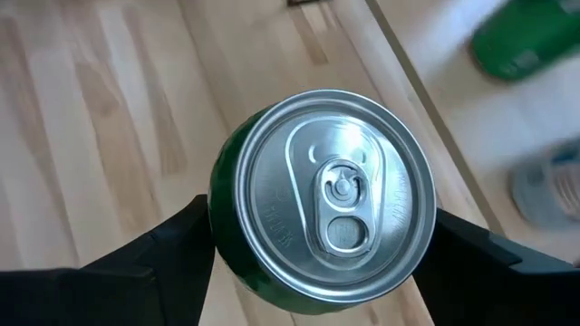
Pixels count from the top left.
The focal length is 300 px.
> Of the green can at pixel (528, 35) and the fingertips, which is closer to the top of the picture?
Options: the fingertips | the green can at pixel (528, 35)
the green can at pixel (528, 35)
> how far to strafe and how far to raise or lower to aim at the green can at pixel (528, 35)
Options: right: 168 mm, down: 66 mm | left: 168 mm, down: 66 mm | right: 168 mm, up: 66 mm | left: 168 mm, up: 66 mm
right: 168 mm, up: 66 mm
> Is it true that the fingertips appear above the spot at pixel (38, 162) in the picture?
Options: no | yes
no
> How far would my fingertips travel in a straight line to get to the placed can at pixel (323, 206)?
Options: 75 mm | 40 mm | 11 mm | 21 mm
40 mm
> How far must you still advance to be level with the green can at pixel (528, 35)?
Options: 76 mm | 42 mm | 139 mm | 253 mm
139 mm
